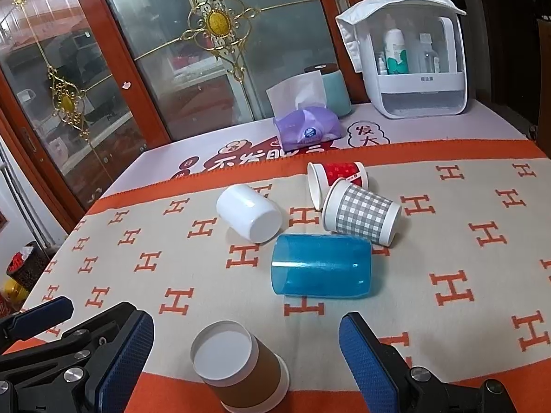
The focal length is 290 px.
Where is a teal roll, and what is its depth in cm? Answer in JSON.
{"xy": [336, 90], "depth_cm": 61.0}
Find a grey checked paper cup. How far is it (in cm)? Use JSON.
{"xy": [362, 213], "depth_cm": 31.7}
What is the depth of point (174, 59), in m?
0.747
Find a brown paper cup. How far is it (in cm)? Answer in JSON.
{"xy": [241, 373], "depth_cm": 19.9}
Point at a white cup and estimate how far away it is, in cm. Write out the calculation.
Position in the image: (249, 213)
Endpoints: (238, 233), (263, 196)
Size in pixels = √((263 − 238)² + (233 − 196)²) = 45 px
Physical size ≈ 6.4 cm
Depth = focal length × physical size ÷ size in pixels = 290 × 6.4 ÷ 45 = 41.2 cm
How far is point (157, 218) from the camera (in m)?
0.570
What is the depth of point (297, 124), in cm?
57.0
